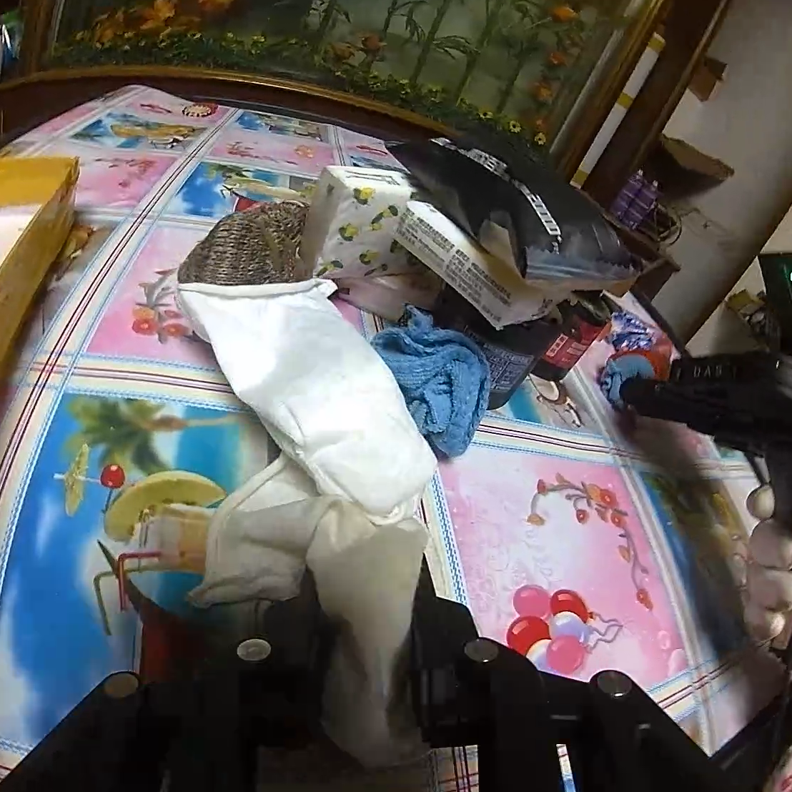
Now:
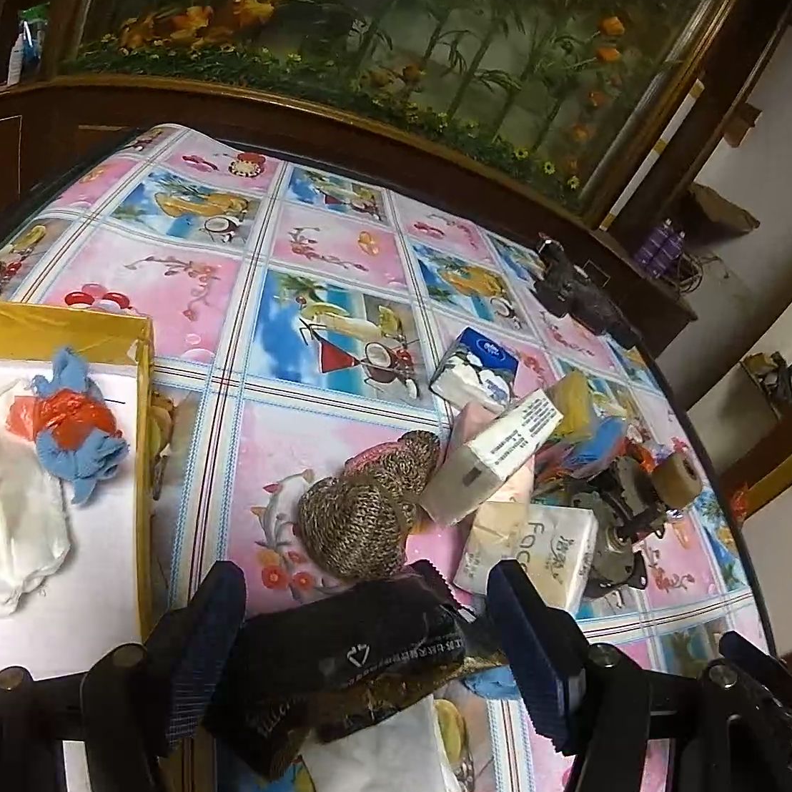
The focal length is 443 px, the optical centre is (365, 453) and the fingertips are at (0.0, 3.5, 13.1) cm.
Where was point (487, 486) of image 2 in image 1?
[341, 197]
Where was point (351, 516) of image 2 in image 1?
[219, 237]
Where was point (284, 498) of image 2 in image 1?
[173, 278]
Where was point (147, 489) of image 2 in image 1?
[51, 273]
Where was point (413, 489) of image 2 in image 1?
[281, 227]
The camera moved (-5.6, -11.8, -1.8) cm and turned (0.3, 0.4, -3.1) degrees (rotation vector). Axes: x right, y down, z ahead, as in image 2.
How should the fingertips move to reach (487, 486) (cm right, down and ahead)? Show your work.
In image 1: (341, 197)
Lens distortion: too large to triangulate
Estimated depth: about 18.2 cm
Right of the camera = (x - centre x) * depth / focal length = (487 - 365) * 18.2 / 443 = 5.0 cm
Down from the camera = (y - centre y) * depth / focal length = (486 - 453) * 18.2 / 443 = 1.4 cm
From the fingertips = (right, down, depth) - fingertips = (5.0, 1.4, 18.2) - (0.0, 3.5, 13.1) = (5.0, -2.1, 5.1) cm
Between the fingers? no
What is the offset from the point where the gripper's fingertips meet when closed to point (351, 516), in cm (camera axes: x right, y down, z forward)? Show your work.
In image 1: (219, 237)
Lens distortion: too large to triangulate
Estimated depth: about 18.1 cm
Right of the camera = (x - centre x) * depth / focal length = (351 - 365) * 18.1 / 443 = -0.6 cm
Down from the camera = (y - centre y) * depth / focal length = (516 - 453) * 18.1 / 443 = 2.6 cm
From the fingertips = (right, down, depth) - fingertips = (-0.6, 2.6, 18.1) - (0.0, 3.5, 13.1) = (-0.6, -0.9, 5.0) cm
Between the fingers? no
